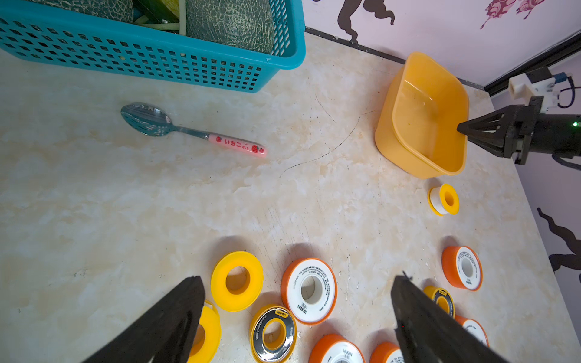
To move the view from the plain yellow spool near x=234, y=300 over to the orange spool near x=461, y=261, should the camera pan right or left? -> right
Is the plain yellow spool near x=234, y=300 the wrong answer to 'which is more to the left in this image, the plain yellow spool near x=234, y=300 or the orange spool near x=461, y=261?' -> no
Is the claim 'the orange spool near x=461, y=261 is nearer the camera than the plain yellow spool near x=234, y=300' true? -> no
